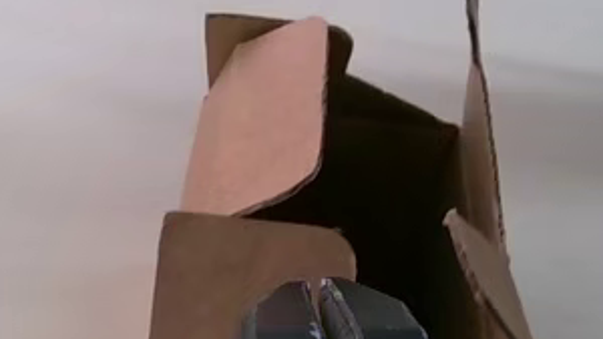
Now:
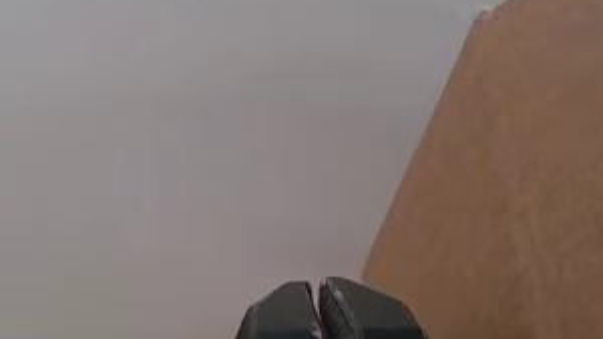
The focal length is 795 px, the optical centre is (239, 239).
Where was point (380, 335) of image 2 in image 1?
on the gripper
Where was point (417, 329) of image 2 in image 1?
on the gripper
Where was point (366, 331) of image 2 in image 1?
on the gripper
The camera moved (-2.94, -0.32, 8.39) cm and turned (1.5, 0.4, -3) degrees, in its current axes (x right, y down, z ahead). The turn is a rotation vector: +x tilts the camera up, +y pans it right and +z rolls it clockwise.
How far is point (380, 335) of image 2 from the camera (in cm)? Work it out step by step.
Same point in image 1: it moves with the camera, so can't triangulate
Estimated depth ≈ 7.6 cm
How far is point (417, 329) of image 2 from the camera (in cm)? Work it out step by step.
Same point in image 1: it moves with the camera, so can't triangulate
Estimated depth ≈ 7.7 cm
